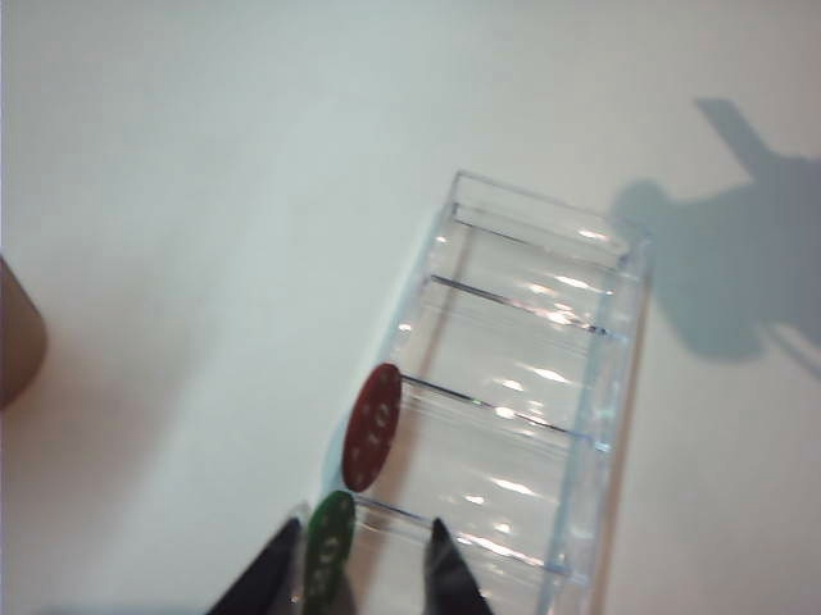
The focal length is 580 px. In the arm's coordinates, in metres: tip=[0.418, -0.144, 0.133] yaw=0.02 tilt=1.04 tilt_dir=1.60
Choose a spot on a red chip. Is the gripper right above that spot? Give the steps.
Red chip: at (375, 417)
Where the gripper would land: (391, 593)
Error right in the picture ≈ -0.005 m
Error up in the picture ≈ 0.043 m
Picture right, in the arm's axes = (cos(yaw), sin(yaw)) = (cos(0.02), sin(0.02)) = (1.000, 0.020)
Picture up, in the arm's axes = (-sin(yaw), cos(yaw)) = (-0.020, 1.000)
Move = error right × picture right + error up × picture up = -0.005 × (1.000, 0.020) + 0.043 × (-0.020, 1.000) = (-0.006, 0.043) m
Target = tip + move = (0.418, -0.144) + (-0.006, 0.043) = (0.412, -0.101) m
Distance to move = √((-0.006)² + 0.043²) = 0.043 m
Lined up (within 0.02 m)? 0.043 ≥ 0.02, so no
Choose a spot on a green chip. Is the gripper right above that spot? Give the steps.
Green chip: at (331, 519)
Where the gripper would land: (391, 593)
Error right in the picture ≈ -0.015 m
Error up in the picture ≈ 0.014 m
Picture right, in the arm's axes = (cos(yaw), sin(yaw)) = (cos(0.02), sin(0.02)) = (1.000, 0.020)
Picture up, in the arm's axes = (-sin(yaw), cos(yaw)) = (-0.020, 1.000)
Move = error right × picture right + error up × picture up = -0.015 × (1.000, 0.020) + 0.014 × (-0.020, 1.000) = (-0.015, 0.014) m
Target = tip + move = (0.418, -0.144) + (-0.015, 0.014) = (0.403, -0.130) m
Distance to move = √((-0.015)² + 0.014²) = 0.021 m
Lined up (within 0.02 m)? 0.021 ≥ 0.02, so no
